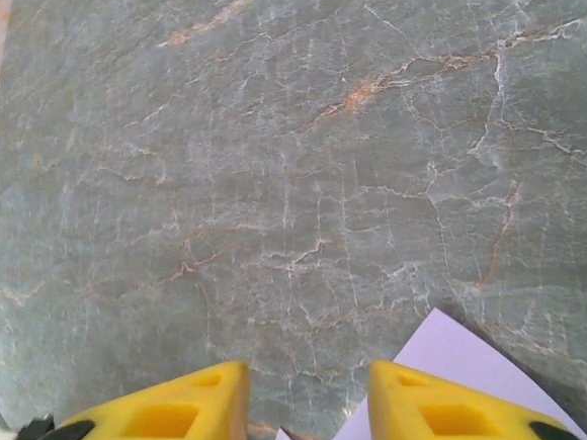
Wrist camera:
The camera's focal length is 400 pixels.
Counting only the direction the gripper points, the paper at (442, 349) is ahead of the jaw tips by 5 cm.
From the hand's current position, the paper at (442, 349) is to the right.
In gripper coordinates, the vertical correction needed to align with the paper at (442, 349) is 4 cm down.
